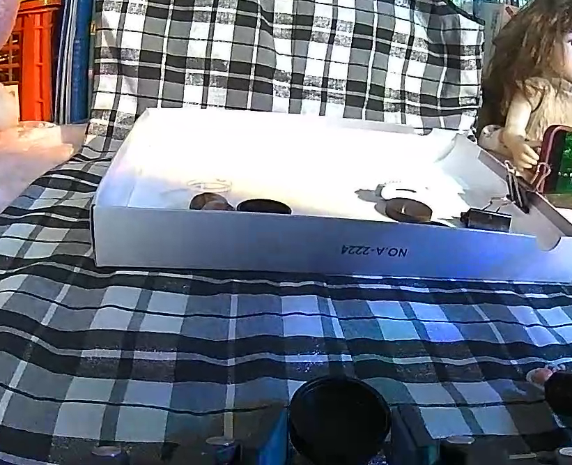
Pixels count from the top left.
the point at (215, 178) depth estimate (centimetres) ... 38
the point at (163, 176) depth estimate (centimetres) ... 38
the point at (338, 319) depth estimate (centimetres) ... 24
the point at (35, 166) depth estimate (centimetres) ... 40
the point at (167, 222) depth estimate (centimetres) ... 26
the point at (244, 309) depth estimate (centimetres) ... 24
